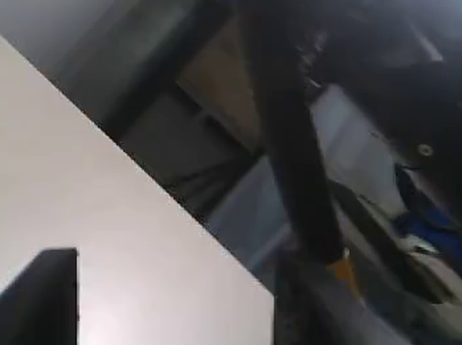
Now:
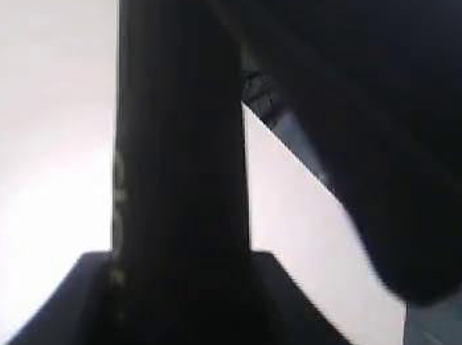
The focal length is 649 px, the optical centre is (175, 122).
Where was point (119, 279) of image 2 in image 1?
on the gripper
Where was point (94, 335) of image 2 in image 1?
on the gripper
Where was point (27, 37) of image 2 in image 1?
out of view
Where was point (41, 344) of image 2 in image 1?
on the gripper
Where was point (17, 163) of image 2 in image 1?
out of view
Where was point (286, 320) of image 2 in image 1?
on the gripper
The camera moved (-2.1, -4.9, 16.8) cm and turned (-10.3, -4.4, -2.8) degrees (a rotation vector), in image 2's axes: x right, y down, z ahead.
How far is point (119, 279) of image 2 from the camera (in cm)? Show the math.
Match in image 1: it moves with the camera, so can't triangulate
Depth by eye ≈ 9.5 cm
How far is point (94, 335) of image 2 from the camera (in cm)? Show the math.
Match in image 1: it moves with the camera, so can't triangulate
Depth by eye ≈ 8.9 cm
